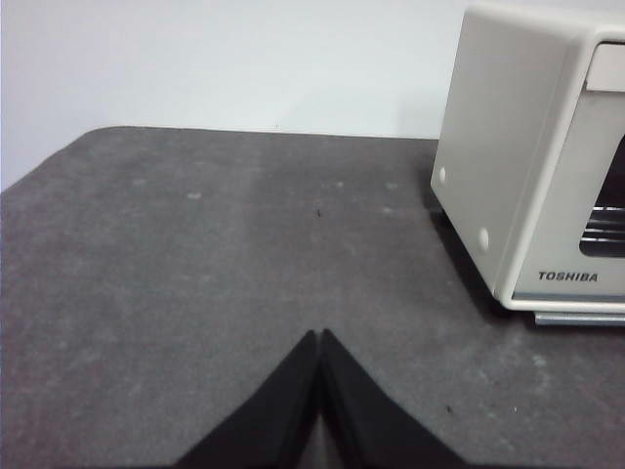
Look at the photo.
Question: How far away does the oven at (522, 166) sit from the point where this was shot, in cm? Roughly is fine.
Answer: approximately 28 centimetres

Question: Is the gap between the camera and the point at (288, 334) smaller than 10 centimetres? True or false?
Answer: false

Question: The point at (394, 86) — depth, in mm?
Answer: approximately 697 millimetres

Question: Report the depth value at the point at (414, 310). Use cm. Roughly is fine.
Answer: approximately 35 centimetres

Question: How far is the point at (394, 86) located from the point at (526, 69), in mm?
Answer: approximately 438 millimetres

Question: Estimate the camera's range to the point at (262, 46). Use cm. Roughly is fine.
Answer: approximately 67 centimetres

